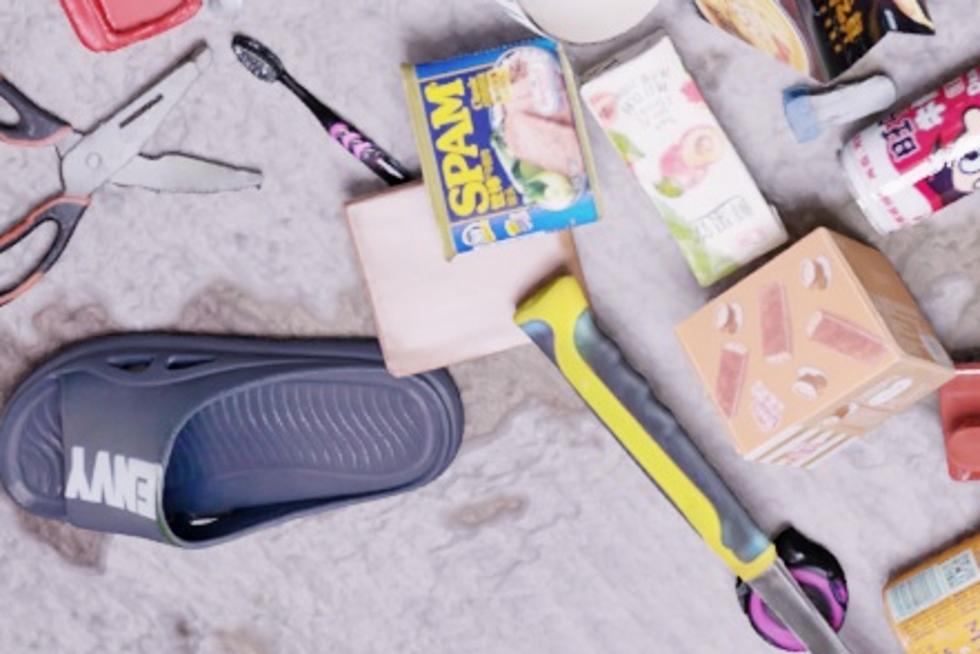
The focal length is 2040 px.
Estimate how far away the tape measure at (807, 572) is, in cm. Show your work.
Endpoints: (833, 553), (763, 640)
Actual size ≈ 6.0 cm
Size in the image = sqrt((833 - 763)^2 + (640 - 553)^2) = 112 px
Depth = focal length * actual size / size in the image = 2040 * 6.0 / 112 = 109.3 cm
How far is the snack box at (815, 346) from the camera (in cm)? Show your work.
Endpoints: (713, 409), (910, 290)
Actual size ≈ 11.4 cm
Size in the image = sqrt((910 - 713)^2 + (409 - 290)^2) = 230 px
Depth = focal length * actual size / size in the image = 2040 * 11.4 / 230 = 101.1 cm
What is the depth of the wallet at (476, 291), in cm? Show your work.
Endpoints: (366, 292), (572, 235)
Actual size ≈ 11.2 cm
Size in the image = sqrt((572 - 366)^2 + (292 - 235)^2) = 214 px
Depth = focal length * actual size / size in the image = 2040 * 11.2 / 214 = 106.8 cm
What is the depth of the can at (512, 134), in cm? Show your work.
Endpoints: (482, 50), (524, 237)
Actual size ≈ 9.6 cm
Size in the image = sqrt((524 - 482)^2 + (237 - 50)^2) = 192 px
Depth = focal length * actual size / size in the image = 2040 * 9.6 / 192 = 102.0 cm
